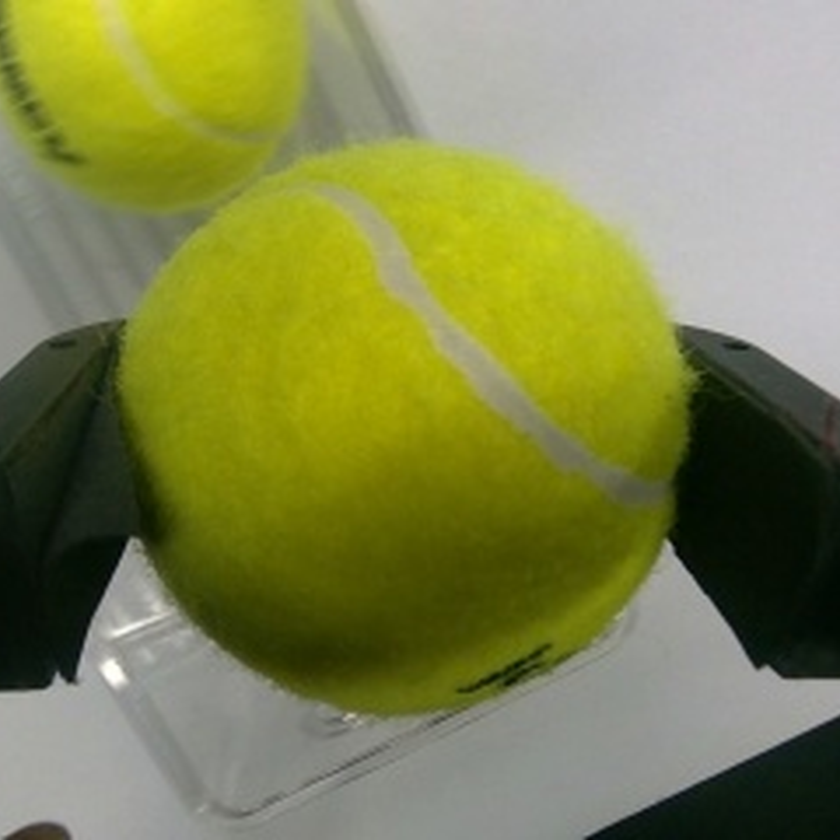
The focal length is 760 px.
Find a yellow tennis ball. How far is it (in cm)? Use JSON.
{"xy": [148, 89], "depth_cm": 13.7}
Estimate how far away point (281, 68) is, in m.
0.147
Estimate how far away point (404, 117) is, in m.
0.200
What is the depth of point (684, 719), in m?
0.243
